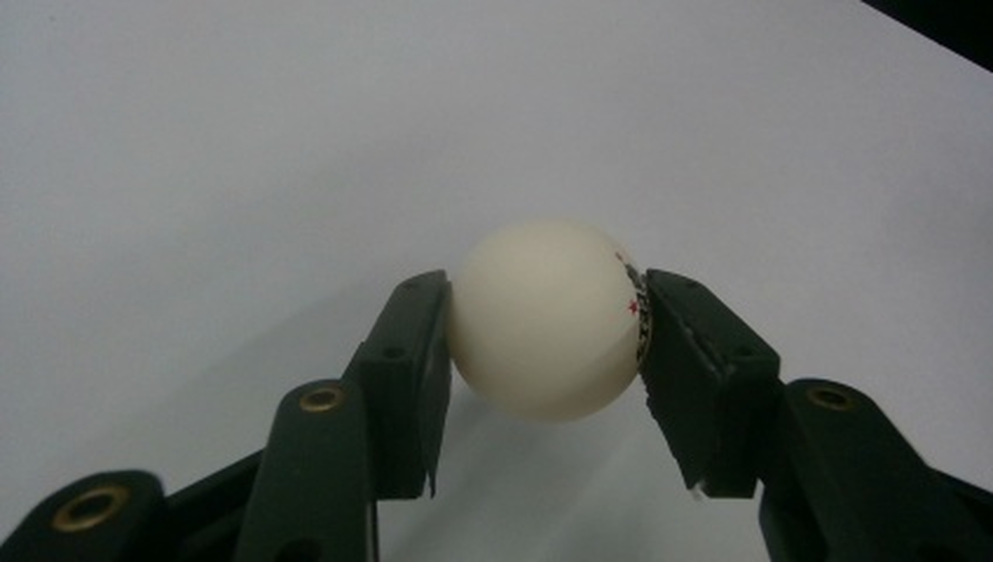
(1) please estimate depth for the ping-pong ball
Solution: Approx. 7.2 cm.
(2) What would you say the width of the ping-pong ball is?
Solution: Approx. 3.2 cm.
